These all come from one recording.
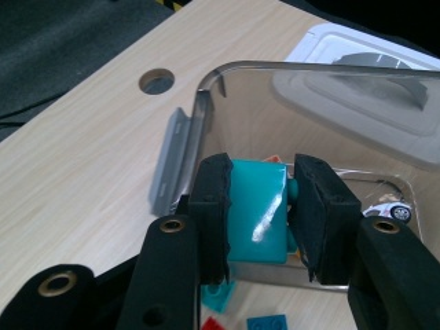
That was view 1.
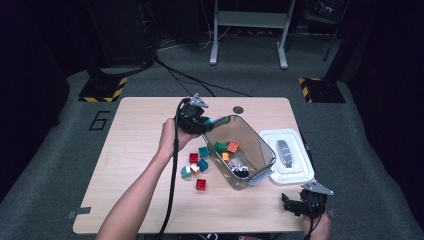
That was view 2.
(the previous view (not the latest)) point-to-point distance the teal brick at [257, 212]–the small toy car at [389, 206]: 213 millimeters.
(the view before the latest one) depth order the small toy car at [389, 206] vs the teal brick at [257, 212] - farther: The small toy car.
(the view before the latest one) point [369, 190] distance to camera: 308 millimeters.
